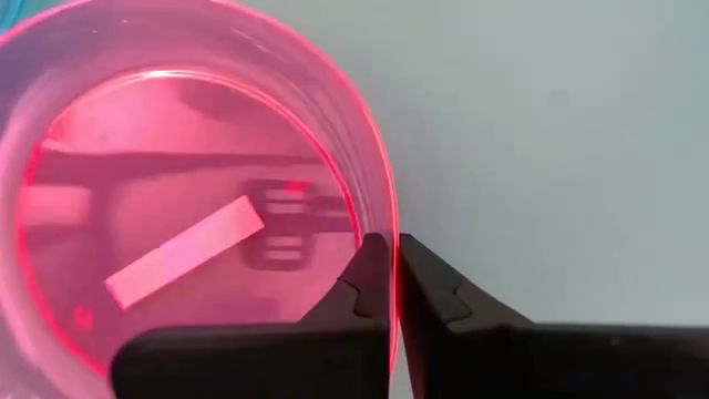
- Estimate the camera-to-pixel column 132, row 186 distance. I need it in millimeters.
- 128 millimetres
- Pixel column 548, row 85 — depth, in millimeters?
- 121 millimetres
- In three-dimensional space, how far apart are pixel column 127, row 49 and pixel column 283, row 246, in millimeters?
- 86 millimetres
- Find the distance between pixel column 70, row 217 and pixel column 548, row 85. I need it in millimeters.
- 175 millimetres
